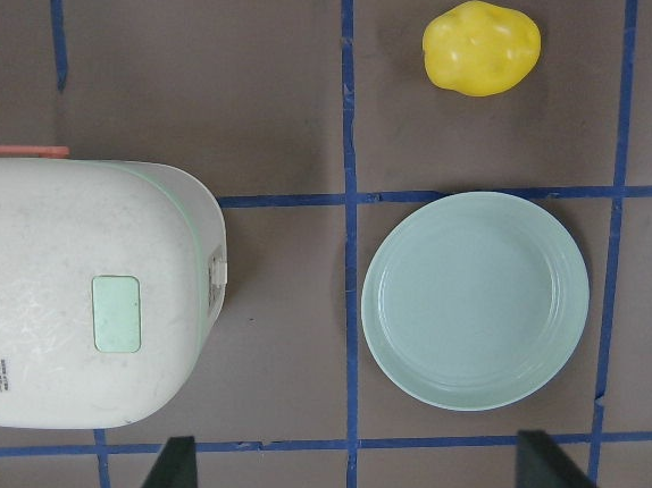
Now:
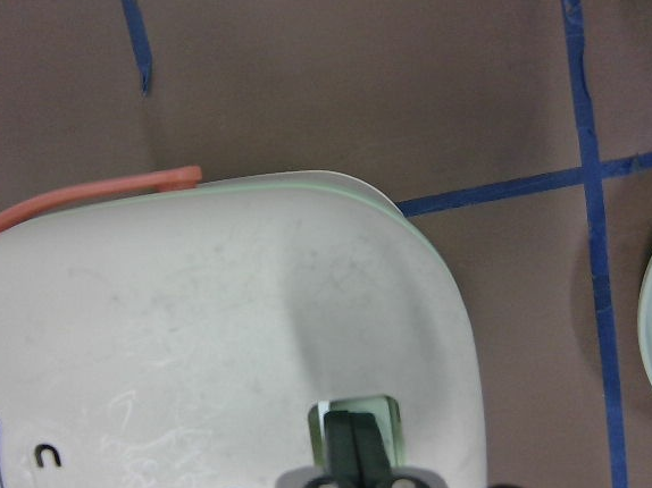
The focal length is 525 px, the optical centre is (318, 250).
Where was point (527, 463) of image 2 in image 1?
[292, 391]
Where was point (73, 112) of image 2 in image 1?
[5, 94]
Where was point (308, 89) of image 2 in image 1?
[173, 110]
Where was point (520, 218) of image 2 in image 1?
[303, 221]
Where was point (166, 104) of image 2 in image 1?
[73, 101]
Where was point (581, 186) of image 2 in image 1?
[343, 206]
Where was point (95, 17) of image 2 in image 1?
[32, 33]
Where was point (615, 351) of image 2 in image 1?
[355, 320]
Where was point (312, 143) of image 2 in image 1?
[171, 146]
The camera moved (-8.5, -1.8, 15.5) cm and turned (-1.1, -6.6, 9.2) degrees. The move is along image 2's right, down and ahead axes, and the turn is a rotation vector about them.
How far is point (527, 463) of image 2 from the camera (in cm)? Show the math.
Same point in image 1: (292, 391)
Lens distortion: small
With the camera's turn undone = (292, 391) rotated by (1.1, 6.6, -9.2) degrees = (374, 378)
Disparity in x = 374 - 527 = -153 px
Pixels from centre = 374 - 318 = 56 px
Depth = (focal length × move right - pixels from centre × move ahead) / disparity = (525 × (-8.5) - 56 × 15.5) / (-153) = (-4462.5 - 868) / (-153) = -5330.5 / (-153) = 34.8 cm
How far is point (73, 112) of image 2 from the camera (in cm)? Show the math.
Same point in image 1: (5, 94)
Lens distortion: small
With the camera's turn undone = (5, 94) rotated by (1.1, 6.6, -9.2) degrees = (61, 137)
Disparity in y = 137 - 112 = 25 px
Pixels from centre = 137 - 250 = -113 px
Depth = (focal length × move down - pixels from centre × move ahead) / disparity = (525 × (-1.8) - (-113) × 15.5) / 25 = (-945 - (-1751.5)) / 25 = 806.5 / 25 = 32.3 cm
